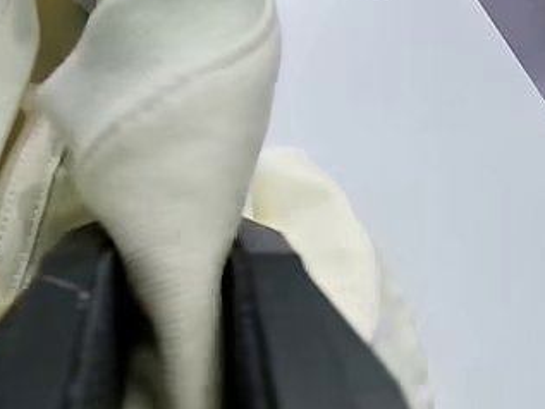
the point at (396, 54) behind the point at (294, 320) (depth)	252 millimeters
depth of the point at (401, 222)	252 millimeters
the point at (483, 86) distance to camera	374 millimeters
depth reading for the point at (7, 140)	91 millimeters
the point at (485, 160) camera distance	333 millimeters
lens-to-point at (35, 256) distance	92 millimeters
